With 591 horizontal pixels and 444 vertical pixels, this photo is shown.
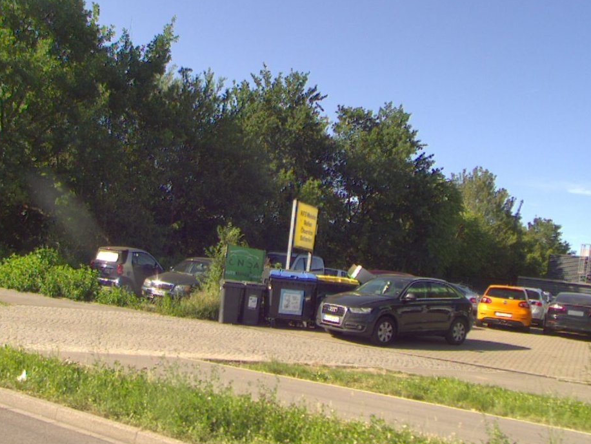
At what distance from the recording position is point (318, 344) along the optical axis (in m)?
13.6

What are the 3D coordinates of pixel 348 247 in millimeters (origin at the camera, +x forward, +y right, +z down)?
(38848, 3046, 1523)

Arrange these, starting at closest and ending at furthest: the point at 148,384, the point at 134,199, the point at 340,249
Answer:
1. the point at 148,384
2. the point at 134,199
3. the point at 340,249

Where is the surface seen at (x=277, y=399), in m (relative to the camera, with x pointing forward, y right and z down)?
(7.46, -0.21, 2.03)

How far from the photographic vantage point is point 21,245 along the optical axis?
2589cm

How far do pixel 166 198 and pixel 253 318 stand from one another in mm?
14345

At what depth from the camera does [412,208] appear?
131 ft

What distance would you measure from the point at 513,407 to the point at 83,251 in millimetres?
16560

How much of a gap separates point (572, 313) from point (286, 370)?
49.9 ft

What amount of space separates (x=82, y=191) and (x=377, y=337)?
12.5 m

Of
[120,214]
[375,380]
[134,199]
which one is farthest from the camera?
[134,199]

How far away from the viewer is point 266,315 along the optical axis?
16608mm

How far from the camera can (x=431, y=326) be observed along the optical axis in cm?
1579

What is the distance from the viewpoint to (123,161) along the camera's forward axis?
25.0 meters

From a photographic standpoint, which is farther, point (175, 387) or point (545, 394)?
point (545, 394)

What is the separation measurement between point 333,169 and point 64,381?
113 feet

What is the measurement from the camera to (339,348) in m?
13.4

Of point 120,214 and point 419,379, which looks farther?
point 120,214

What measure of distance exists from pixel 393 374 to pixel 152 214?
15814 mm

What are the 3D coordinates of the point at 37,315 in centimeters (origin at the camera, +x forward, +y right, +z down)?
(1314, -561, 191)

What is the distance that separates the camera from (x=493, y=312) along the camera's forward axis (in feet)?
74.8

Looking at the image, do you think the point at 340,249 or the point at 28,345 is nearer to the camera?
the point at 28,345

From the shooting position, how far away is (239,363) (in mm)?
10384
